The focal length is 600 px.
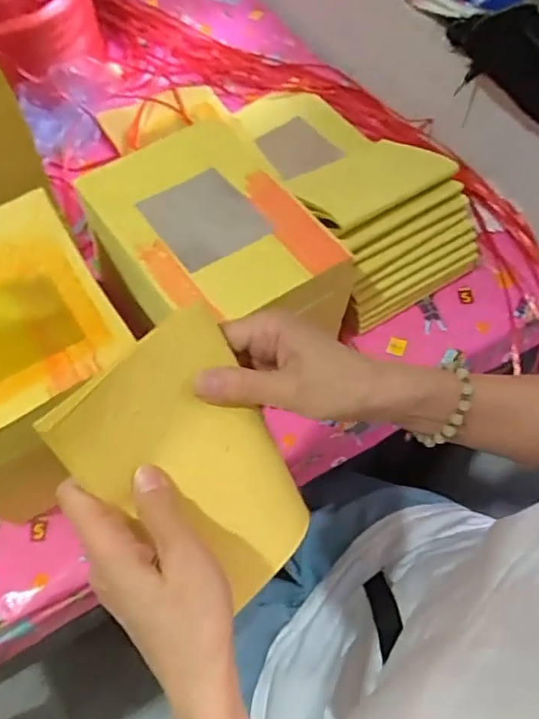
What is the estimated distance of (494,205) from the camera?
2.259ft

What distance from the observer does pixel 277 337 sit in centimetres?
35.9

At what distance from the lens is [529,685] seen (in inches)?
8.97

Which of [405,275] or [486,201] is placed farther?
[486,201]

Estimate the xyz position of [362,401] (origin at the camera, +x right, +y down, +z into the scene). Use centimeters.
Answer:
(5.6, 2.5, 35.6)

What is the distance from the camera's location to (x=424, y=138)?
74.8cm

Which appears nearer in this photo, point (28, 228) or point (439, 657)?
point (439, 657)

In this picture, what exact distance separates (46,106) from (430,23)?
0.477 m

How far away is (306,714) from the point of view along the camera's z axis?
1.846ft

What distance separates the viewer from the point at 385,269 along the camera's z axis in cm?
59.7

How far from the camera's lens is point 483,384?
41.6cm

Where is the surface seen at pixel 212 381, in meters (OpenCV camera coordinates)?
(-0.032, 0.013, 0.338)

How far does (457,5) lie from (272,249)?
39.4 cm

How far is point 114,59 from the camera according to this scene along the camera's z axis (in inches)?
34.05

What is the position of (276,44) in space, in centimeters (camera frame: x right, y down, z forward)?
(1.1, -46.2, 88.2)

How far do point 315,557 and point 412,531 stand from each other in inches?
4.55

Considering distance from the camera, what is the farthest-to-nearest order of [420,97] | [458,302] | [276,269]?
[420,97], [458,302], [276,269]

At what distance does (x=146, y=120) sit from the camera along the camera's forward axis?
2.599ft

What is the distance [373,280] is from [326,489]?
29.4 cm

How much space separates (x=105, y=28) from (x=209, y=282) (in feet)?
1.977

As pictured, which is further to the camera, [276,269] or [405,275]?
[405,275]

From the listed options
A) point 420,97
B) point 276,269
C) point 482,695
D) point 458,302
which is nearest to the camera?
point 482,695

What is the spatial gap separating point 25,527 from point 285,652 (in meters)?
0.290
